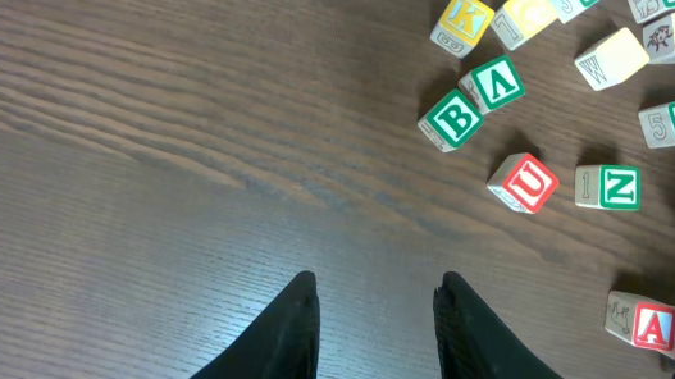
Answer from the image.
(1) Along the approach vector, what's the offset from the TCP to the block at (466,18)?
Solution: 221 mm.
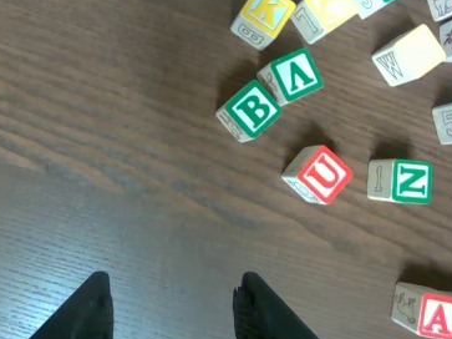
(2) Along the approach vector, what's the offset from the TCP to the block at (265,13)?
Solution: 219 mm.
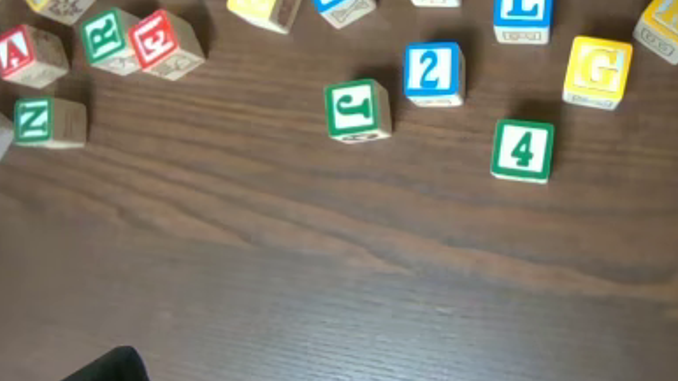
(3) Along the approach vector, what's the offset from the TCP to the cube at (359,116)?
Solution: 233 mm.
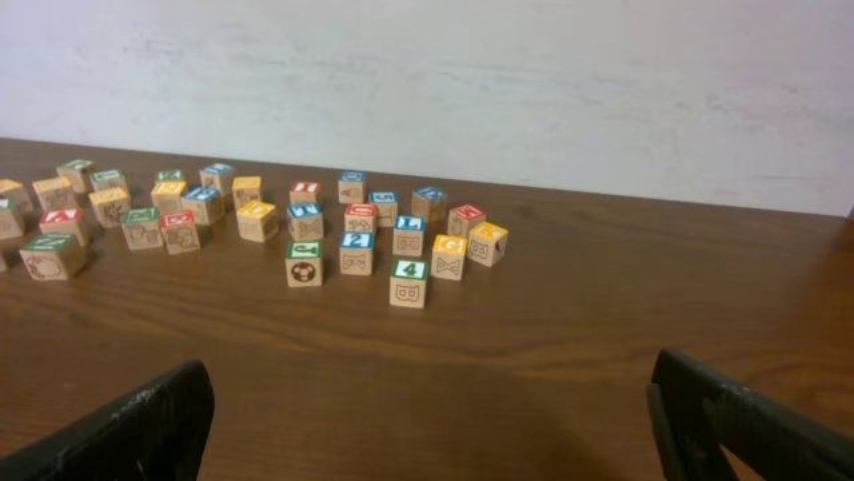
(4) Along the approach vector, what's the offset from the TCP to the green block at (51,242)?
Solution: 261 mm.
